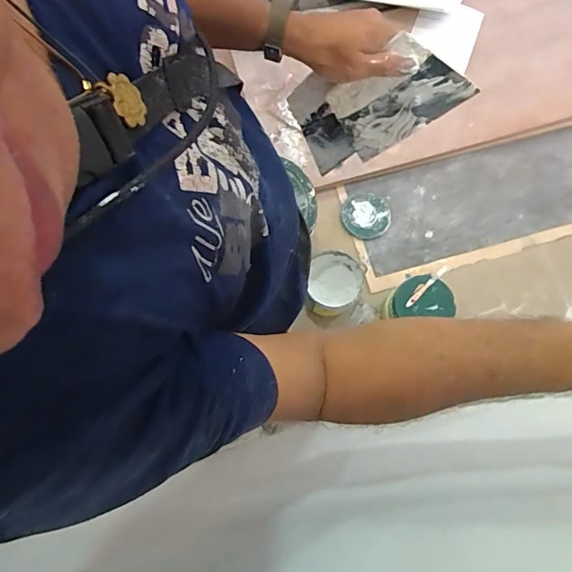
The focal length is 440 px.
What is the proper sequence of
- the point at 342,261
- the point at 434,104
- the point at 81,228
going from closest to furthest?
1. the point at 81,228
2. the point at 434,104
3. the point at 342,261

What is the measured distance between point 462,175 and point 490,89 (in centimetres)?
33.7

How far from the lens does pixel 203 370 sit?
0.262 metres

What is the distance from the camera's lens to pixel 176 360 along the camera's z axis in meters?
0.241

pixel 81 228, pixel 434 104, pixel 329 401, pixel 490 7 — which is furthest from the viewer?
pixel 490 7

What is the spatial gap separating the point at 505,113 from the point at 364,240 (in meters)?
0.673

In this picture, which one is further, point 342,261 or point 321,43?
point 342,261

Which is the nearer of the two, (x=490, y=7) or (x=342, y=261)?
(x=342, y=261)

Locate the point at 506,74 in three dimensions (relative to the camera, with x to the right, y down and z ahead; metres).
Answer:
(0.812, -0.779, 1.606)

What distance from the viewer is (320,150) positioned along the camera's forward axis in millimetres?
547

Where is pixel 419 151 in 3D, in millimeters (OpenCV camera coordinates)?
(443, -448, 1451)

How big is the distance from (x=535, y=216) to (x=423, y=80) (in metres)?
1.202

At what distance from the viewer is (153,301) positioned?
22.5 centimetres

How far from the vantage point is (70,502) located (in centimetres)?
20.1

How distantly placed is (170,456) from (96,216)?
5.42 inches

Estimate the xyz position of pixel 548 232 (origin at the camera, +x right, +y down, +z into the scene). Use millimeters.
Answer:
(886, -180, 1472)

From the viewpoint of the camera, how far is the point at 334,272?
4.396 feet

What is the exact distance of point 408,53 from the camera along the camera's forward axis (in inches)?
16.29

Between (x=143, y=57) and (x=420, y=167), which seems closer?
(x=143, y=57)

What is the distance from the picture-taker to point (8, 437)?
0.578 ft

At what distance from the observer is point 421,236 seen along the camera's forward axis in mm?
1462

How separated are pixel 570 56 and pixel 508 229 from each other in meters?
0.737

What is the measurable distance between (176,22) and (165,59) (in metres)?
0.030
